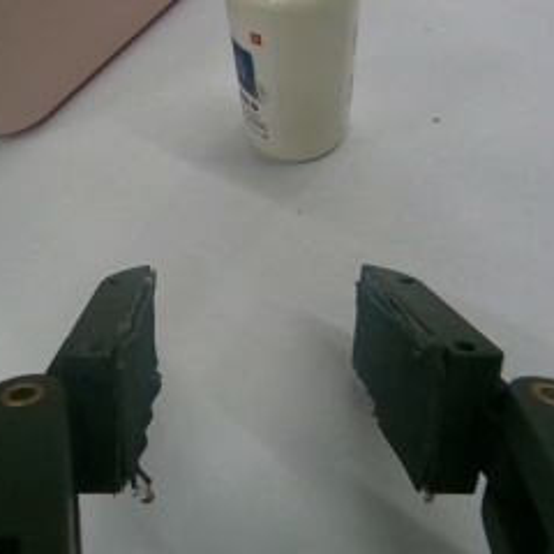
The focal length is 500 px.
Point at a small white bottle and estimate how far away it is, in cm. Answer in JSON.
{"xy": [294, 35], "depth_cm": 11.1}
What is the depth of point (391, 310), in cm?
8.2
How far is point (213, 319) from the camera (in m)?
0.131
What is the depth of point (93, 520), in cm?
11.4
